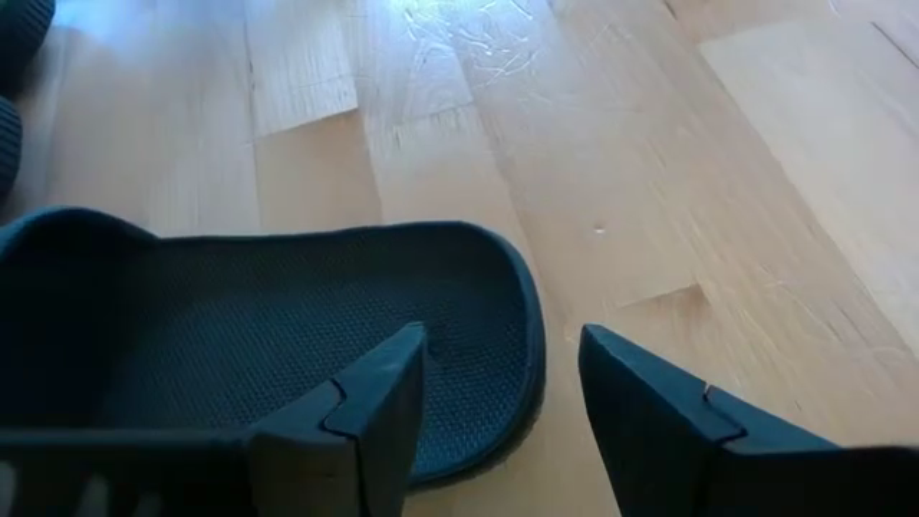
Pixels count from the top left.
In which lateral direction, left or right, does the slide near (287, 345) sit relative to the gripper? Left
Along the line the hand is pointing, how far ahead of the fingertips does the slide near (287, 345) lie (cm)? 2.5cm
